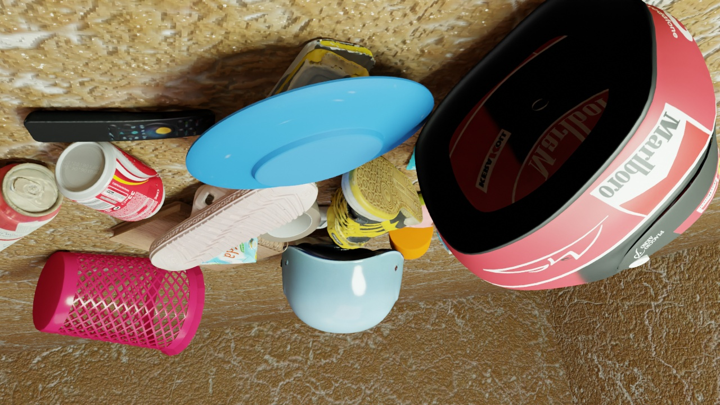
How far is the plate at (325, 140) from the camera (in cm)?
46.4
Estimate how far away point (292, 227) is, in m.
0.728
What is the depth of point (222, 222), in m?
0.630
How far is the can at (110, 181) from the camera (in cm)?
52.2
